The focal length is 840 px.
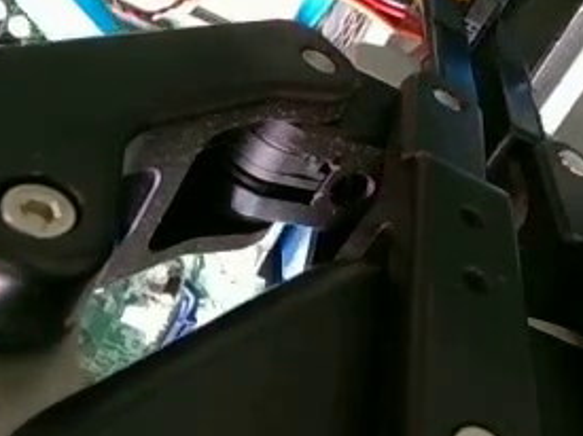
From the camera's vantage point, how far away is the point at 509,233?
0.308 ft

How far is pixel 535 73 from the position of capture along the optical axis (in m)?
0.16

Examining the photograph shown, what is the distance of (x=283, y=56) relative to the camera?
0.11 meters

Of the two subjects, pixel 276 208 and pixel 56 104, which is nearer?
pixel 56 104

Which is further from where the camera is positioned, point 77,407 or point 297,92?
point 297,92

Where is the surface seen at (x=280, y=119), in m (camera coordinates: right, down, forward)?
(-0.001, -0.013, 0.108)

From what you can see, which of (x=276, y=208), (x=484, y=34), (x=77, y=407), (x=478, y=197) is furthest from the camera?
(x=484, y=34)

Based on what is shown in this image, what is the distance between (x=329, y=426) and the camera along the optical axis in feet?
0.24

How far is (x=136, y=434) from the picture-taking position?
2.61 inches

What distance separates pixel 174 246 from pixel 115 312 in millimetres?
290

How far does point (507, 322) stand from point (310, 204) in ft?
0.14

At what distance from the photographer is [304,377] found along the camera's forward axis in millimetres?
76

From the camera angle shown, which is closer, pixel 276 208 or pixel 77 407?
pixel 77 407

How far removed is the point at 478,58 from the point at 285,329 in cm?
8.7

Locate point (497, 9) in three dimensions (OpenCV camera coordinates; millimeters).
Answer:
(39, -40, 154)

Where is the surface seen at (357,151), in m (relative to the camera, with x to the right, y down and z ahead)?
(0.009, -0.009, 0.114)

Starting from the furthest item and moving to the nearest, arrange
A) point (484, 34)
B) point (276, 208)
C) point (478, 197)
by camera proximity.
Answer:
point (484, 34) > point (276, 208) > point (478, 197)

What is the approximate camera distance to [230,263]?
1.224ft

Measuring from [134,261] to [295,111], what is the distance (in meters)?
0.03

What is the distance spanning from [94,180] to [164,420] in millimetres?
23

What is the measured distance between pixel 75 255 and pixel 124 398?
0.01m

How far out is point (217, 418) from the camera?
7.0cm

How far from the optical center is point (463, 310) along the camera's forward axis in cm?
8.0
